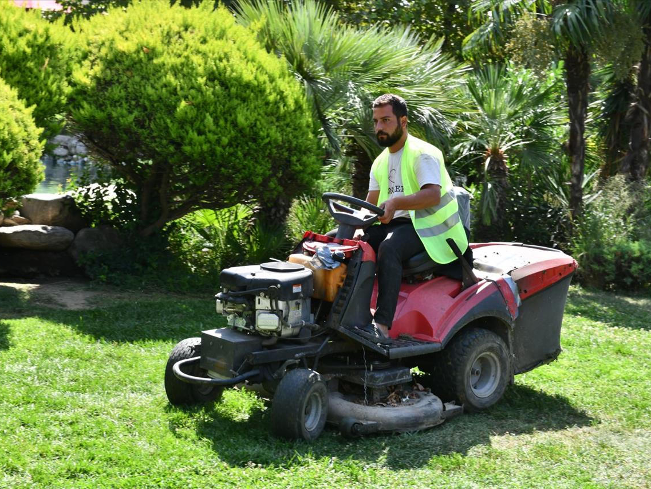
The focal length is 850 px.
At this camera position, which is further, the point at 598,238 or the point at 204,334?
the point at 598,238

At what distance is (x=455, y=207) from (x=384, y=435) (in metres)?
1.54

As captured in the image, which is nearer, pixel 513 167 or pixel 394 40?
pixel 394 40

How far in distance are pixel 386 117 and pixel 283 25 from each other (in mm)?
5146

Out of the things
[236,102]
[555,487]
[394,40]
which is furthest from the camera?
[394,40]

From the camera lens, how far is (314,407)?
488 centimetres

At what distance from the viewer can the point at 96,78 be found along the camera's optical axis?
9.07 m

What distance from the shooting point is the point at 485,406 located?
566cm

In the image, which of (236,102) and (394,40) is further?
(394,40)

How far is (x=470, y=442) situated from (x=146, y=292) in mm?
5106

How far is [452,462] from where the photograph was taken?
4.66 m

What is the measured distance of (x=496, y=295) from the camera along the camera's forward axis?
5.69 metres

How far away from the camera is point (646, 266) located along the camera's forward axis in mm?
10812

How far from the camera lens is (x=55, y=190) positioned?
14826mm

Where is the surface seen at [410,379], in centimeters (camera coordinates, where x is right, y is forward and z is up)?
(54, 537, -86)

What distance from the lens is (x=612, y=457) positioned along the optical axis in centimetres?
487

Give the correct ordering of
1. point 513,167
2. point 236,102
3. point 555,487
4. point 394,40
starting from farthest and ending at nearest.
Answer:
point 513,167 > point 394,40 > point 236,102 > point 555,487

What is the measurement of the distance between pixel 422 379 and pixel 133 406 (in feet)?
6.33

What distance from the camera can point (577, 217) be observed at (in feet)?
39.0

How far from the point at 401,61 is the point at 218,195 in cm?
280

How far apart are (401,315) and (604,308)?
523 centimetres

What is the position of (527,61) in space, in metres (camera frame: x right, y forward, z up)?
(2.77, 11.63, 2.52)

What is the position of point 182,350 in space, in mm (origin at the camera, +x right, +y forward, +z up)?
(-896, 5324, -666)
